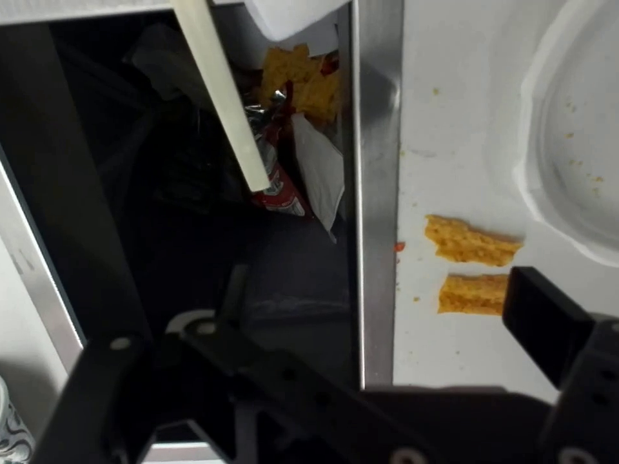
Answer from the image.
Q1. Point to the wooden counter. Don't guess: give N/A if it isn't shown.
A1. N/A

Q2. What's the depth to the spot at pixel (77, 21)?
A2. ~7.1 inches

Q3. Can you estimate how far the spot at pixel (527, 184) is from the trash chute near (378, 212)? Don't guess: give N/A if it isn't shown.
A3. ~2.4 inches

